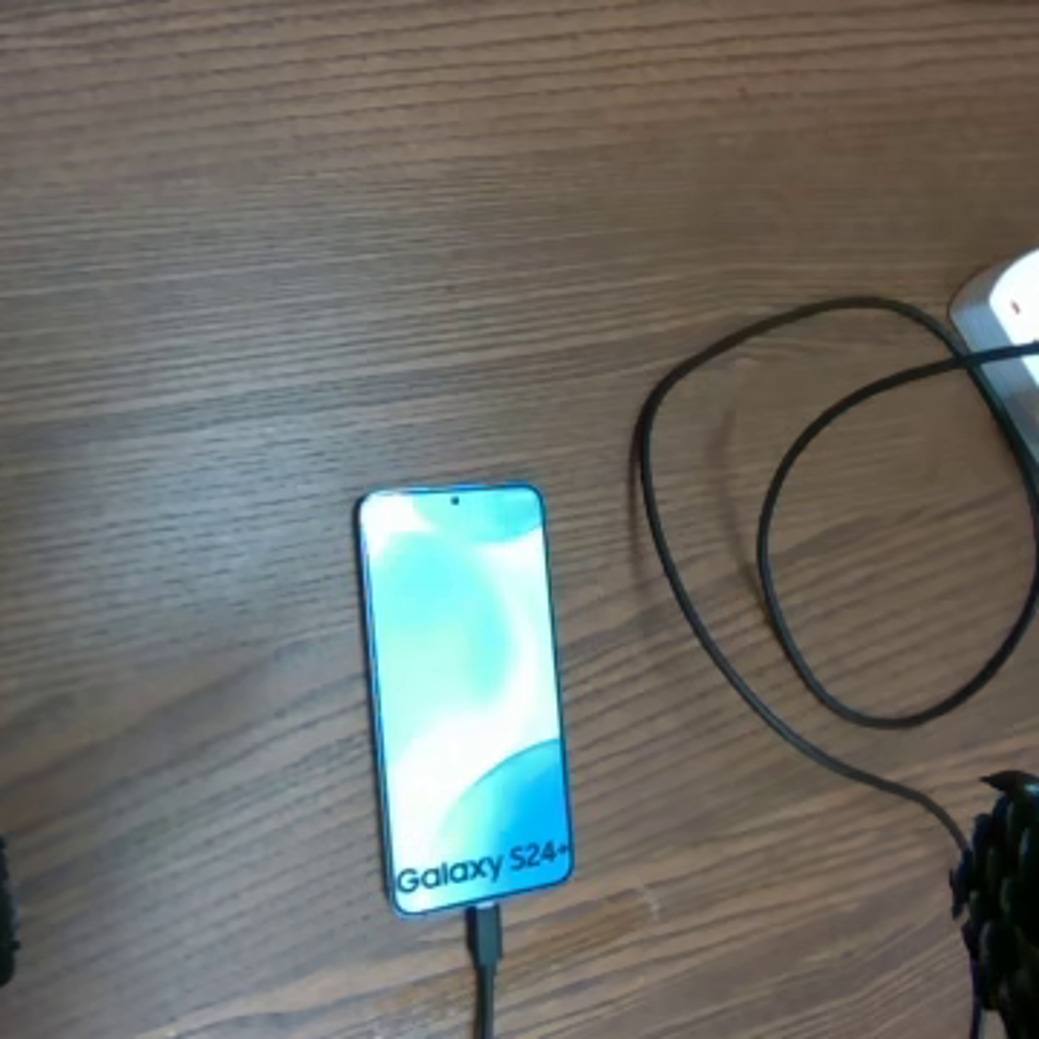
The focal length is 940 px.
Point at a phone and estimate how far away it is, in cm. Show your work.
Location: (448, 538)
Edges: (448, 488), (483, 899)
Size in the image = √((483 − 448)² + (899 − 488)²) = 412 px
Real size ≈ 15.7 cm
Depth = focal length × real size ÷ size in the image = 940 × 15.7 ÷ 412 = 35.8 cm
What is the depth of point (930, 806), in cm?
44.6
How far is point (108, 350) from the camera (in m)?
0.327
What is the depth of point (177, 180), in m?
0.339
